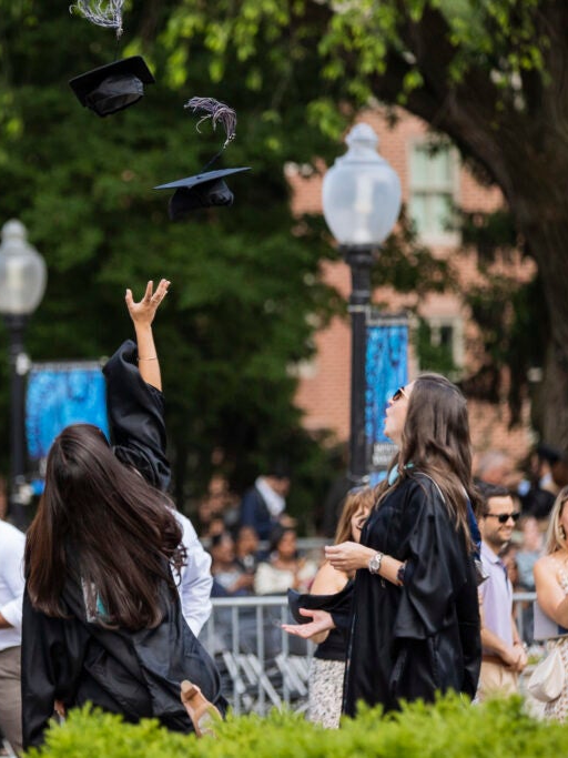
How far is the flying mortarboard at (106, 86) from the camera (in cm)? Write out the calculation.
Edges: (78, 102), (151, 71)
Real span: about 32.2 cm
Span in the image = sqrt((151 - 78)^2 + (102 - 71)^2) = 79 px
Focal length: about 3030 px
Depth = focal length * real span / span in the image = 3030 * 32.2 / 79 = 1235.0 cm
